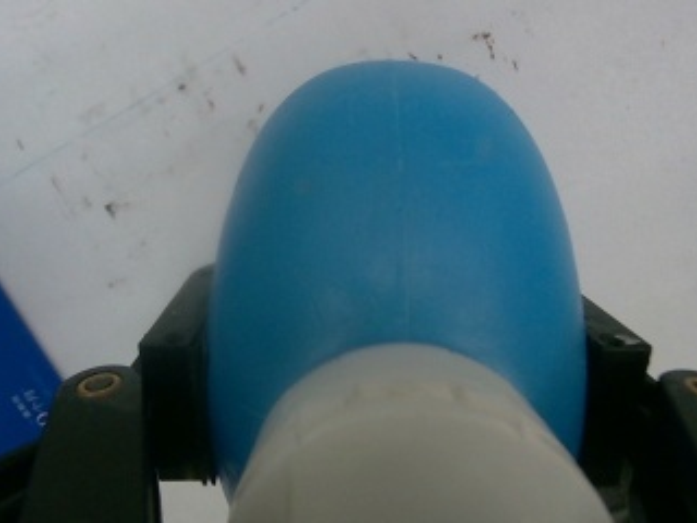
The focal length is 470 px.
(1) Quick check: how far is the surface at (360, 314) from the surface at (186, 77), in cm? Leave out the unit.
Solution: 21.3
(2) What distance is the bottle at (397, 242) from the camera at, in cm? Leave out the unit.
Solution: 7.3
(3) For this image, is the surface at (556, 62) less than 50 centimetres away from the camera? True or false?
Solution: true
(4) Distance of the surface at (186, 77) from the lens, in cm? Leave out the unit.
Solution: 23.7
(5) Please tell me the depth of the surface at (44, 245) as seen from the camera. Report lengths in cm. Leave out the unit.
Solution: 25.2
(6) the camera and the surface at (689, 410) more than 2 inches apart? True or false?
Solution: true
